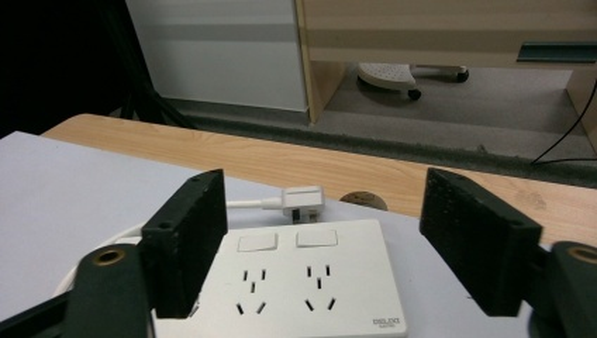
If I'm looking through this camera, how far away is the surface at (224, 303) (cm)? 19.6 centimeters.
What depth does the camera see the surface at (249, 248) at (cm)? 22.6 centimeters.
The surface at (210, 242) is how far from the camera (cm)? 8.4 centimeters.
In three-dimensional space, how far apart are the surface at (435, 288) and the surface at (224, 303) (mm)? 144 millimeters.
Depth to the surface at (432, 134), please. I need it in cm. 140.6 centimeters.
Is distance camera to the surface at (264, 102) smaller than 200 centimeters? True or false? True.
